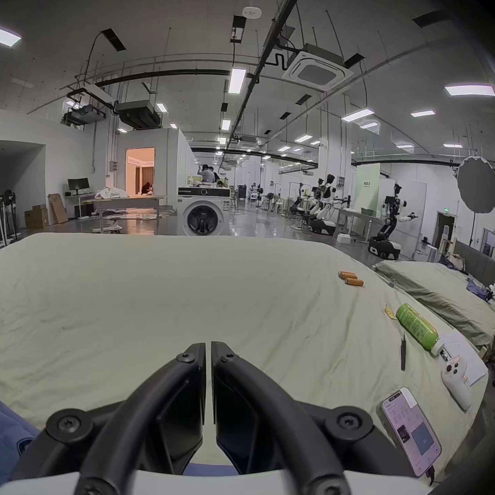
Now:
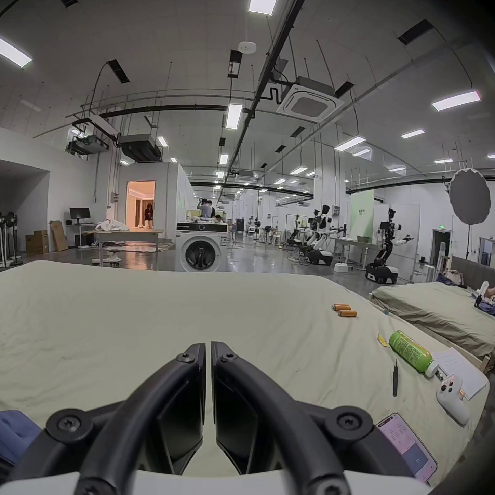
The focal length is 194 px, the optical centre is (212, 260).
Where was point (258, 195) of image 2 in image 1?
[261, 162]
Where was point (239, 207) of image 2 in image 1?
[241, 173]
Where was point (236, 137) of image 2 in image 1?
[238, 102]
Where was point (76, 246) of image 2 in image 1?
[76, 218]
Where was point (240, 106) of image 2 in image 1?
[243, 71]
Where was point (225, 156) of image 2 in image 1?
[227, 122]
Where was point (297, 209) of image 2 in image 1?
[301, 177]
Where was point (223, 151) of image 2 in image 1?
[225, 116]
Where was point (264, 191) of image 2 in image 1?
[267, 158]
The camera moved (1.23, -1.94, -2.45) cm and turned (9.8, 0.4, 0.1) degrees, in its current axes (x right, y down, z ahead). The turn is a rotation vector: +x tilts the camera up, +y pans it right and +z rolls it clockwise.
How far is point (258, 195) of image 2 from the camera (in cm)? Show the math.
In image 1: (261, 162)
Lens distortion: too large to triangulate
Estimated depth ~ 774.0 cm
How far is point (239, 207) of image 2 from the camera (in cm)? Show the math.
In image 1: (241, 173)
Lens distortion: too large to triangulate
Estimated depth ~ 801.9 cm
